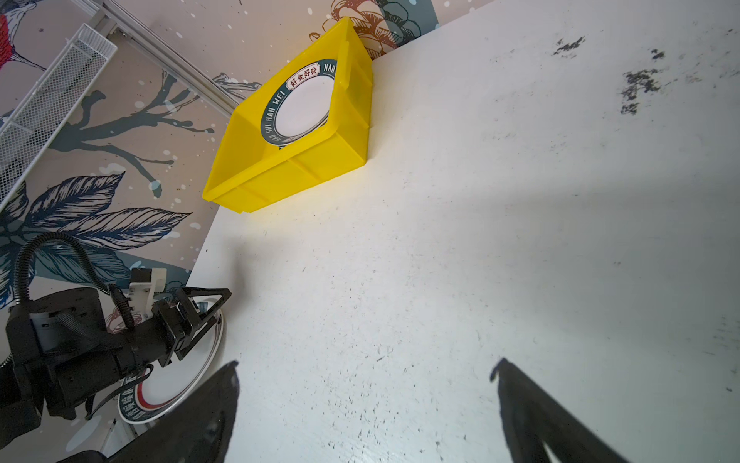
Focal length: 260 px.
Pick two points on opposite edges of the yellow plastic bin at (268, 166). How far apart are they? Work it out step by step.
Actual size ≈ 38.4 cm
Edge pixels: (217, 203), (372, 76)
Apparent size = √((372 − 217)² + (203 − 76)²) = 200 px
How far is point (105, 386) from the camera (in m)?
0.33
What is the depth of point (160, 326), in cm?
37.9
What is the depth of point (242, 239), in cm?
57.3
